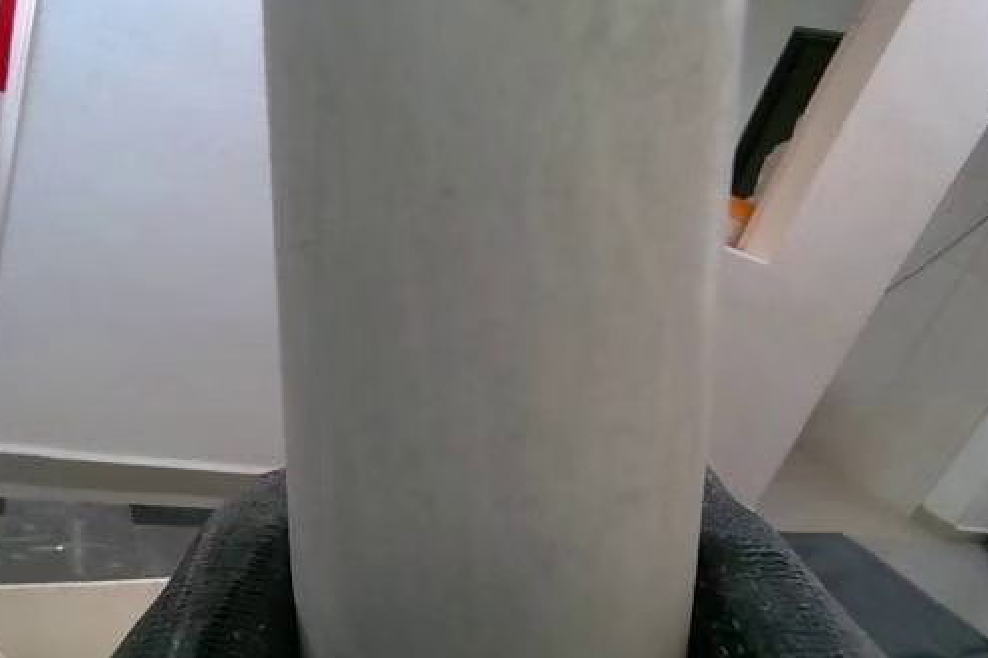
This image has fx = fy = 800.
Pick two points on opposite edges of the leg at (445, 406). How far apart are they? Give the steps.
Actual span: about 3.3 cm
Edges: (284, 406), (707, 406)
Apparent span = 707 - 284 = 423 px
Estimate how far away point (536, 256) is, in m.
0.054
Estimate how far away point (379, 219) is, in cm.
5.6
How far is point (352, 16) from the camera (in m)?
0.055
